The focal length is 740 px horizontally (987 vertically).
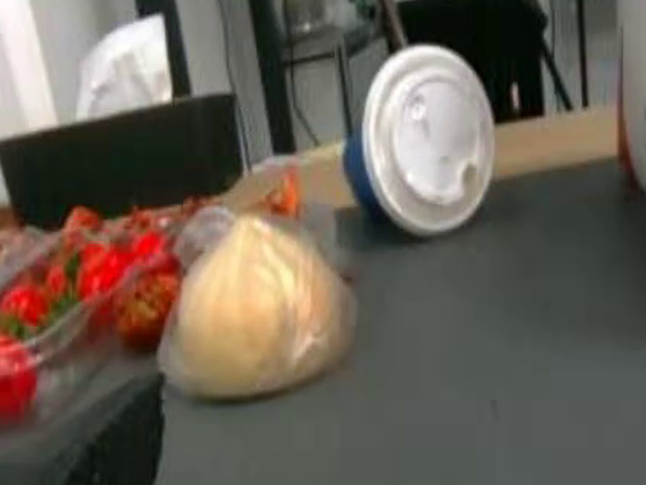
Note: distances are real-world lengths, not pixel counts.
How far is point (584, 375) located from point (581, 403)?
1.9 centimetres

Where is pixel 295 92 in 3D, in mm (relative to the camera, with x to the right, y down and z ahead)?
(-60, -272, 1887)

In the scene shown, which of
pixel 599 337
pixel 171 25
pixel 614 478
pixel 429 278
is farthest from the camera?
pixel 171 25

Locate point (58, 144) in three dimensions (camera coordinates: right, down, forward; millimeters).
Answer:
(-266, -72, 803)

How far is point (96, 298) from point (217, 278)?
89 millimetres

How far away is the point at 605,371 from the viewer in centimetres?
27.0

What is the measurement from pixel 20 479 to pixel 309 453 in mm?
188

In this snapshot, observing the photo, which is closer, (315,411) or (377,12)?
(315,411)

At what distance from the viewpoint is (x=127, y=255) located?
18.95 inches

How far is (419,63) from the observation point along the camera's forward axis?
0.48m

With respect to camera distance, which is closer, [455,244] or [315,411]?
[315,411]

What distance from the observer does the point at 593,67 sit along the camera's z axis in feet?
8.97

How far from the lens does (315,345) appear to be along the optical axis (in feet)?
1.06

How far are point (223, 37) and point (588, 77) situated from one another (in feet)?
5.56

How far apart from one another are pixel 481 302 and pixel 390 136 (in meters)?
0.13

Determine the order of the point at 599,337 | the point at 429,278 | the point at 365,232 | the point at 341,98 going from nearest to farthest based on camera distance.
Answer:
1. the point at 599,337
2. the point at 429,278
3. the point at 365,232
4. the point at 341,98

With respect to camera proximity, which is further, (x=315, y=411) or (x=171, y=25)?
(x=171, y=25)

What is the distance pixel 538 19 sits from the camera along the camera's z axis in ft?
6.93

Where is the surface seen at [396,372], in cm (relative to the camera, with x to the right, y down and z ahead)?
(3.2, 4.2, 31.6)

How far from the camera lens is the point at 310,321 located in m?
0.33

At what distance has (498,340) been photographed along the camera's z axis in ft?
1.05

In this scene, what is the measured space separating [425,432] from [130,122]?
0.59 metres

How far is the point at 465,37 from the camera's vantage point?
9.263ft
